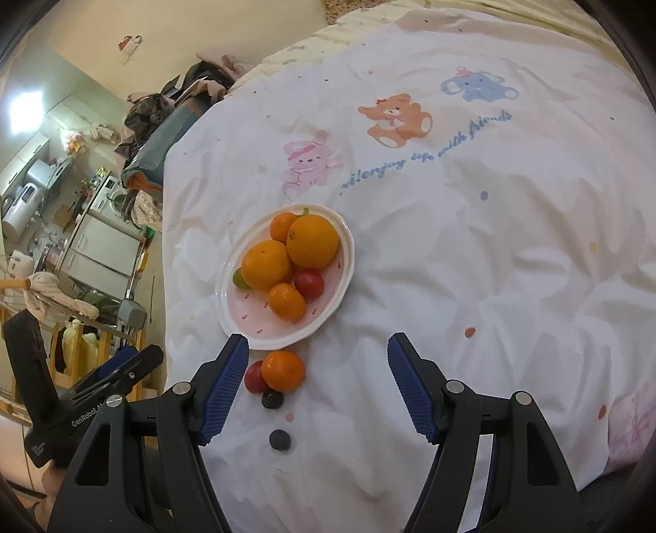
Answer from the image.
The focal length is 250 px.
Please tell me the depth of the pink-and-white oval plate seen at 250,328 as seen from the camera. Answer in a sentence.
The estimated depth of the pink-and-white oval plate seen at 250,328 from the camera is 0.297 m.
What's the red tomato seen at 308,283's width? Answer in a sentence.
Side to side, the width of the red tomato seen at 308,283 is about 0.031 m.
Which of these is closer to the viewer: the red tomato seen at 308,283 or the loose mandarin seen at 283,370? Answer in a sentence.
Between the red tomato seen at 308,283 and the loose mandarin seen at 283,370, the one that comes first in depth is the loose mandarin.
